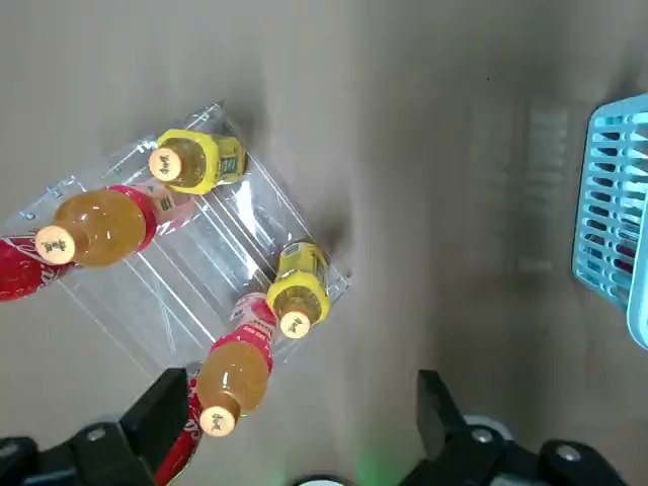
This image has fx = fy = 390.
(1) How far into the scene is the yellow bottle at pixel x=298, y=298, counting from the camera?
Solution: around 0.401m
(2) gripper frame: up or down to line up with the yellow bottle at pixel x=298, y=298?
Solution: down
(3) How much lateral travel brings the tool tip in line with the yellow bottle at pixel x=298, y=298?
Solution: 0.024m to the left
